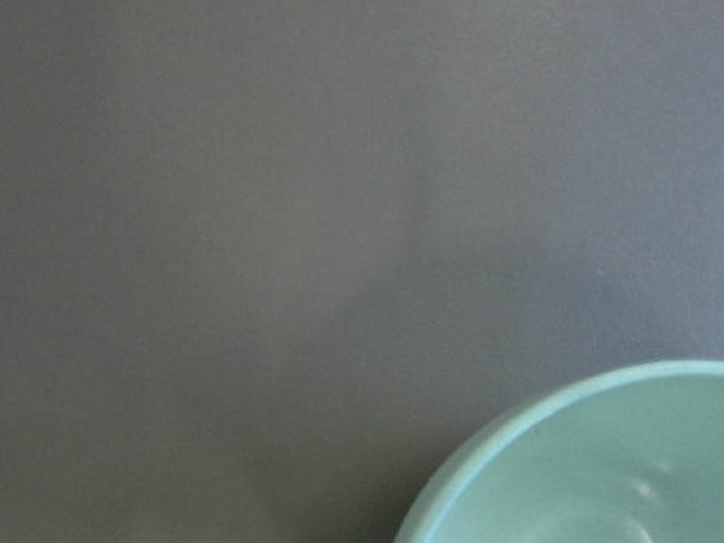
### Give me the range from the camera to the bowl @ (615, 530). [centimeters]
From the lens, the bowl @ (615, 530) is about 19 centimeters away.

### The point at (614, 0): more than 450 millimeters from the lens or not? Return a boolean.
False

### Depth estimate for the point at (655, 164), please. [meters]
The point at (655, 164) appears at a camera distance of 0.20 meters.

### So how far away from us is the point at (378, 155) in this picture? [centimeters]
Measured from the camera, the point at (378, 155) is 19 centimeters away.

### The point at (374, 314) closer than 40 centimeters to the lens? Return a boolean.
True

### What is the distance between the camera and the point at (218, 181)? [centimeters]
The camera is separated from the point at (218, 181) by 18 centimeters.

